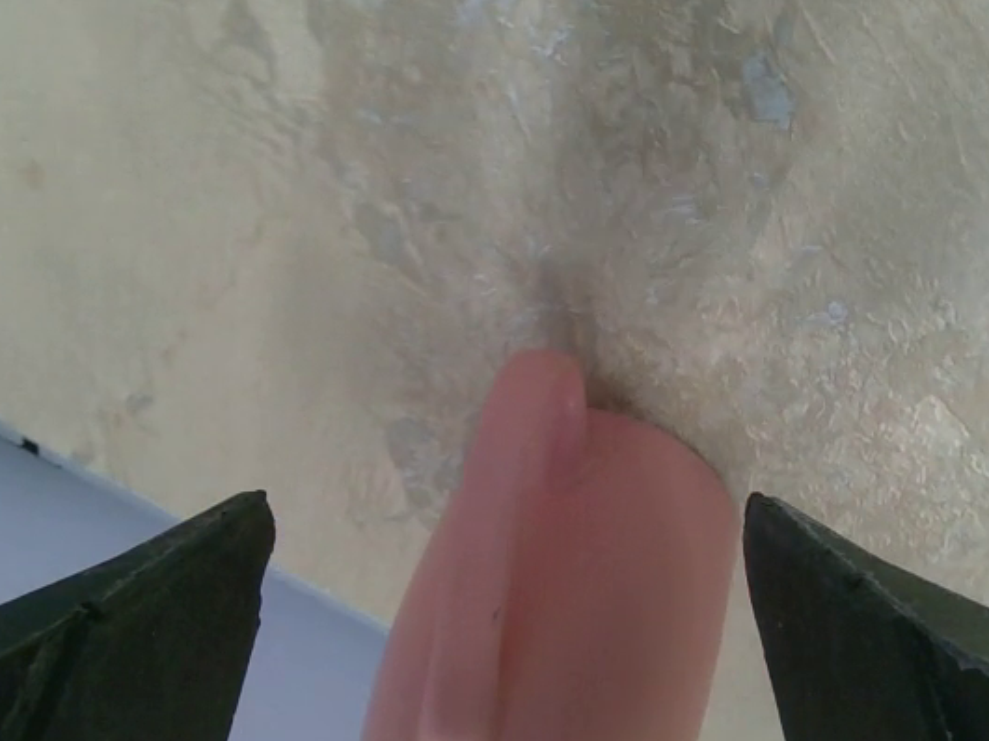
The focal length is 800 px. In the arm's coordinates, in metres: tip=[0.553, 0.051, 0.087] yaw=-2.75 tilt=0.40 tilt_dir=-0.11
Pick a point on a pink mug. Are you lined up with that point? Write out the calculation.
Pink mug: pixel (578, 606)
Where the gripper would land: (608, 327)
Offset right in the image ≈ 0.012 m (as if seen from straight overhead; perspective puts the point's pixel left of the landing spot)
Offset up in the image ≈ -0.031 m
Image right, in the arm's axes = (cos(yaw), sin(yaw)) = (cos(-2.75), sin(-2.75)) = (-0.924, -0.382)
Image up, in the arm's axes = (-sin(yaw), cos(yaw)) = (0.382, -0.924)
Move = offset right * image right + offset up * image up = 0.012 * (-0.924, -0.382) + (-0.031) * (0.382, -0.924) = (-0.023, 0.024) m
New position = tip + move = (0.553, 0.051) + (-0.023, 0.024) = (0.530, 0.075) m
Distance to move = sqrt((-0.023)^2 + 0.024^2) = 0.033 m
Lined up (within 0.02 m)? 0.033 >= 0.02, so no
